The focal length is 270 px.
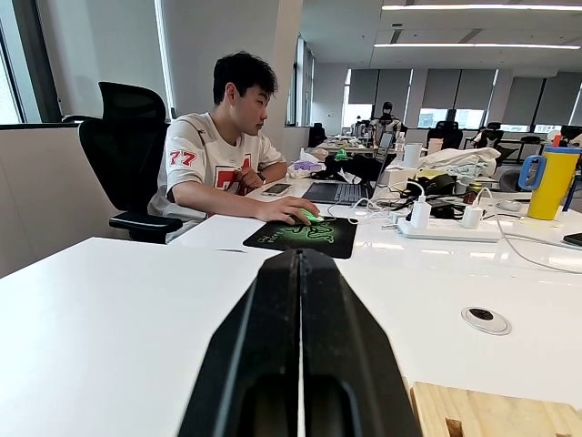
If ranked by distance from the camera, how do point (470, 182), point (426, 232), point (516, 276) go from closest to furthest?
point (516, 276)
point (426, 232)
point (470, 182)

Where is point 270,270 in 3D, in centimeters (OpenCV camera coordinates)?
(-0.8, 0.9, 7.9)

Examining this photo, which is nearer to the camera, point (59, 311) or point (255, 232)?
point (59, 311)

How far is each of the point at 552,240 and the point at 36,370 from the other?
0.981 metres

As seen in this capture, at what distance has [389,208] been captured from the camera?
0.915 meters

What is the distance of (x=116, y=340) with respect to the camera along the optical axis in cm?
32.8

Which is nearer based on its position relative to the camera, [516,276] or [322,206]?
[516,276]

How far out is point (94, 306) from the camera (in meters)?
0.388

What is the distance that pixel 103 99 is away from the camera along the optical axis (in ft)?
3.393

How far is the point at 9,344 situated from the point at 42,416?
0.450 feet

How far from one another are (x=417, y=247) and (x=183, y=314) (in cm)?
50.3

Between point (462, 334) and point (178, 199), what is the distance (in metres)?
0.831

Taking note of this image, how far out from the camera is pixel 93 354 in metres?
0.307

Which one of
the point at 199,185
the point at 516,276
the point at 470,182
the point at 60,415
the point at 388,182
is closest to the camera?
the point at 60,415

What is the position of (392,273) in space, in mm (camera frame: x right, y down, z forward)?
(174, 63, 502)

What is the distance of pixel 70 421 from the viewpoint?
0.234 metres

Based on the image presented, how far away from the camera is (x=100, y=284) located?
440mm

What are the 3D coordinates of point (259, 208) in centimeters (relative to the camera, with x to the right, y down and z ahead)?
(-10.6, -8.8, 78.0)

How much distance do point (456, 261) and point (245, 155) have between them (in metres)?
0.925

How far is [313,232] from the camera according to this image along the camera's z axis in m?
0.694

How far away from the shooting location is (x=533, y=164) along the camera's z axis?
0.817 metres

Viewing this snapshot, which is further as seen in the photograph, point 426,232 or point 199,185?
point 199,185

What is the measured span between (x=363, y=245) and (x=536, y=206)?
613 millimetres
